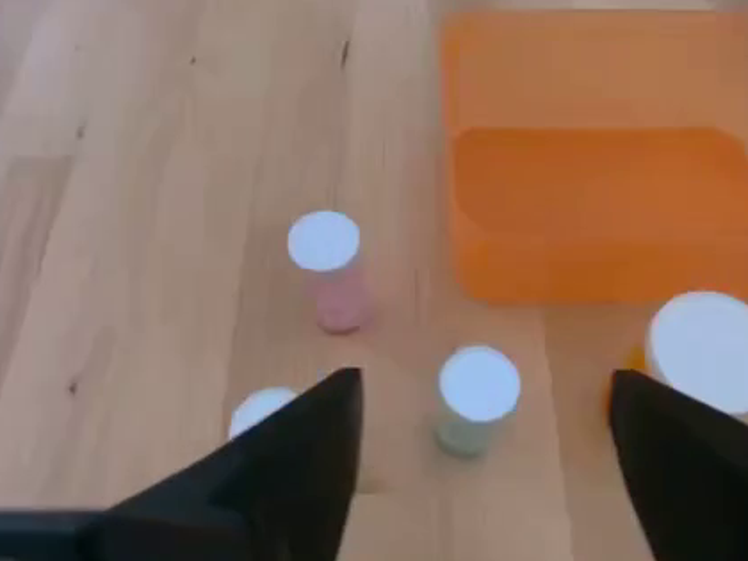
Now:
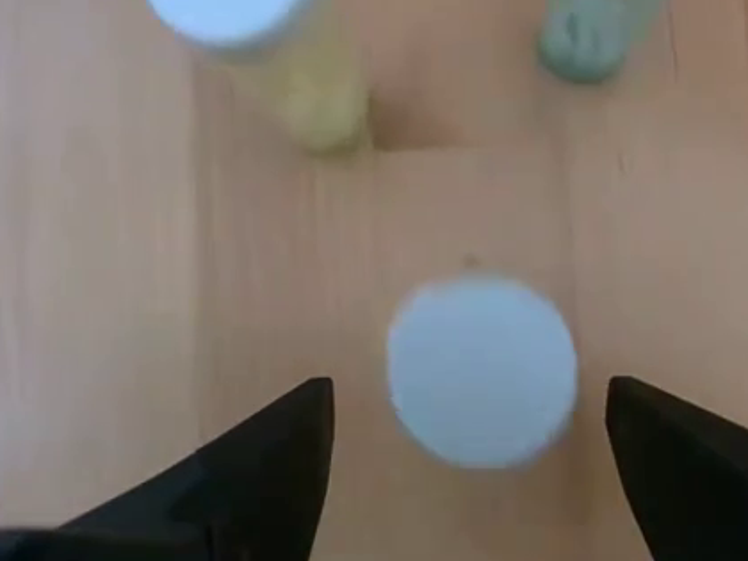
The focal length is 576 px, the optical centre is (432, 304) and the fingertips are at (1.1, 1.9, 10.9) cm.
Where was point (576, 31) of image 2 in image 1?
[455, 432]
